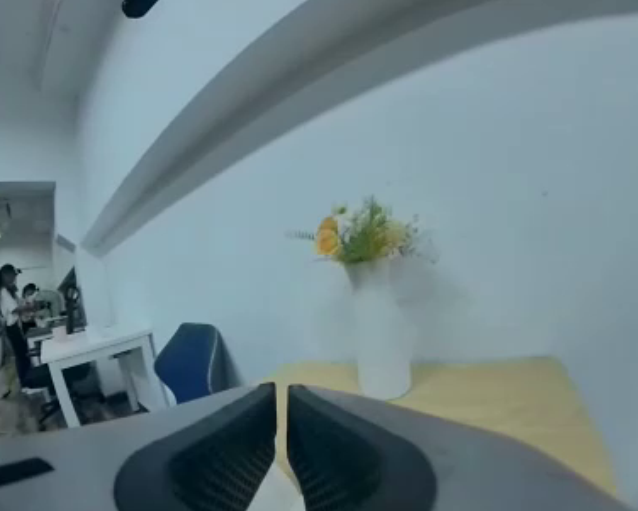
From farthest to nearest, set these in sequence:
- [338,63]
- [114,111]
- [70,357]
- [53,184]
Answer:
[53,184] > [114,111] > [70,357] > [338,63]

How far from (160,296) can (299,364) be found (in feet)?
2.95

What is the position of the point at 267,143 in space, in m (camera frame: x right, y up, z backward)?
(-0.143, 0.324, -0.690)

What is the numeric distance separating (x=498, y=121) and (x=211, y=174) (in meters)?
0.84

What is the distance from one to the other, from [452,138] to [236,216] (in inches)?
24.55

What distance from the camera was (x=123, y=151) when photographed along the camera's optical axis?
3.029 feet

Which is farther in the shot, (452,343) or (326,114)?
(326,114)

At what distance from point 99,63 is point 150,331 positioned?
211.9cm

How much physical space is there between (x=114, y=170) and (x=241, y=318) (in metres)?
1.01

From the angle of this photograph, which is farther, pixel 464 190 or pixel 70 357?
pixel 70 357

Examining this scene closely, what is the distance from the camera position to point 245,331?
0.81 m

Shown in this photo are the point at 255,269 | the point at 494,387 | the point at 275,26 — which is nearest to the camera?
the point at 494,387

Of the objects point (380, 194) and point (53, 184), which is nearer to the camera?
point (380, 194)

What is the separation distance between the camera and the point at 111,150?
1.02 m

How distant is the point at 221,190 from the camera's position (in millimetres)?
810

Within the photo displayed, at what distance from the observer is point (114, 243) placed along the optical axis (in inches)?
59.59

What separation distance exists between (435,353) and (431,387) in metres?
0.10

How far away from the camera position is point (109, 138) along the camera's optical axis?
1046 millimetres

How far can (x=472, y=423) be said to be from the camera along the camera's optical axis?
0.30 meters

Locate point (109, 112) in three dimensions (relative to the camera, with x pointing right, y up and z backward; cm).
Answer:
(-116.5, 82.7, -104.9)

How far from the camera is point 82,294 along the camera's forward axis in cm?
165.4

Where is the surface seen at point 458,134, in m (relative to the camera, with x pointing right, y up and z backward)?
(0.276, 0.229, -0.449)

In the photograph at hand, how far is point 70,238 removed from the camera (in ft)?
5.48
